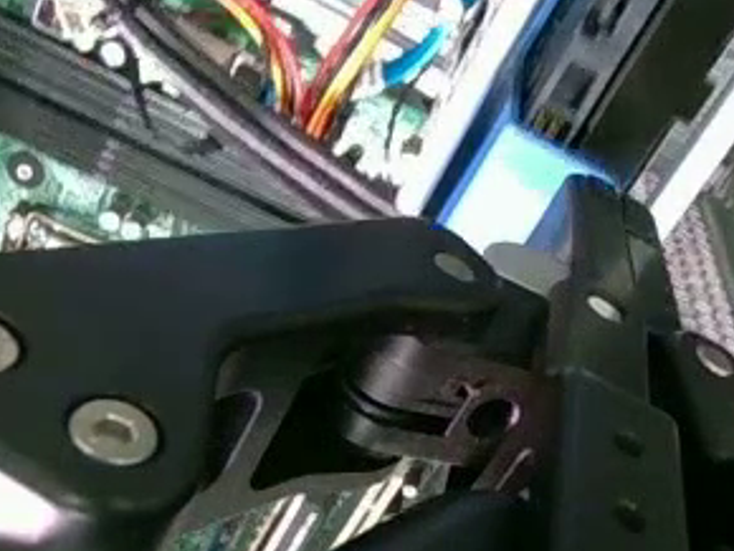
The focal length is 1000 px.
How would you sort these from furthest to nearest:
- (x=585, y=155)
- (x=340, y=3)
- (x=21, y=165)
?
(x=21, y=165)
(x=340, y=3)
(x=585, y=155)

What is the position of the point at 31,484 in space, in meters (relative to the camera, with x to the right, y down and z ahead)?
(-0.022, 0.014, 0.069)

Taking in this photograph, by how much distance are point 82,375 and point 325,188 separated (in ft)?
0.58

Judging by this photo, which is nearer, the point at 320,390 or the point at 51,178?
the point at 320,390

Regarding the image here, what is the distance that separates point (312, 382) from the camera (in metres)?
0.11

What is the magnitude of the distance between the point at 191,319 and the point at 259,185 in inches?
9.52

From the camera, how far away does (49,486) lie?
0.226 feet

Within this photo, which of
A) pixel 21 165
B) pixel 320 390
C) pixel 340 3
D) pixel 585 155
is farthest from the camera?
pixel 21 165

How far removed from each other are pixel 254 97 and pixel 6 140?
4.83 inches

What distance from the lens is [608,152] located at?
0.539ft

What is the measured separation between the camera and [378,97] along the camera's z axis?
0.31 meters

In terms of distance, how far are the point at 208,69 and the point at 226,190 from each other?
8.3cm

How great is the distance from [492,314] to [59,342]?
5.1 centimetres

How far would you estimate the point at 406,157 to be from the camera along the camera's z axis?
0.32 m

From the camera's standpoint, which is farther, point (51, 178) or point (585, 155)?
point (51, 178)

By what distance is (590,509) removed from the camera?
0.262 ft

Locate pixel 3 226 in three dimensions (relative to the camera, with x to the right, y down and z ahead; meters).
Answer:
(-0.119, -0.016, 0.356)

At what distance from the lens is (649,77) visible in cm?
15.7

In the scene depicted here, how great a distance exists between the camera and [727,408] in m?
0.11

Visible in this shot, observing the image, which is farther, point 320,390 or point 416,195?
point 416,195

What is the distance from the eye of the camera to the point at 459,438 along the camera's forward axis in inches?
4.44

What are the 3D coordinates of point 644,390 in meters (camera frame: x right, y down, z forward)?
(0.030, 0.013, 0.106)

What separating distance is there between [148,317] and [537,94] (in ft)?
0.31
